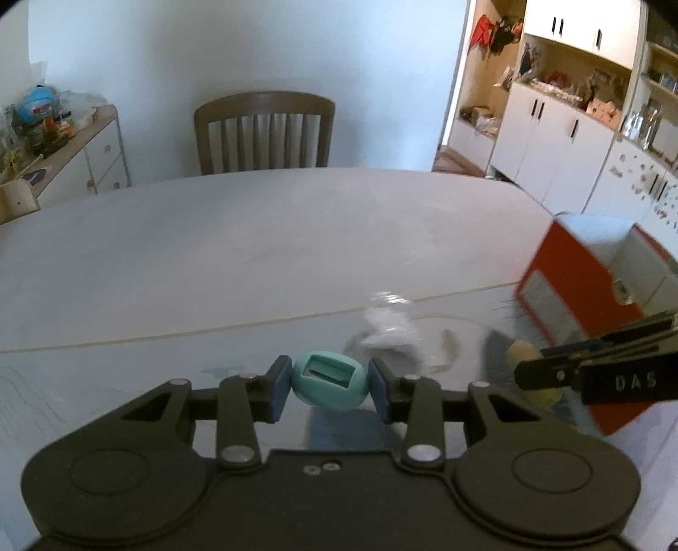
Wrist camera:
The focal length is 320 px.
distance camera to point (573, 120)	141.6 centimetres
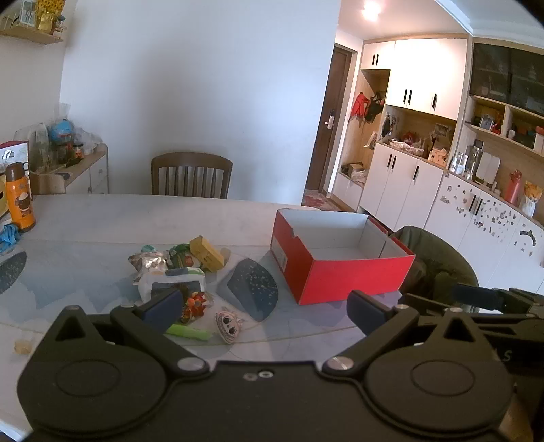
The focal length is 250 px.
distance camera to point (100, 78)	99.4 centimetres
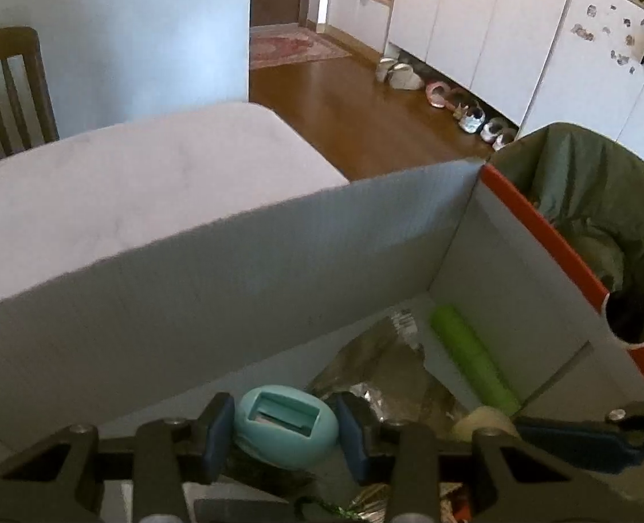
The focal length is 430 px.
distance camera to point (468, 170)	20.5 centimetres
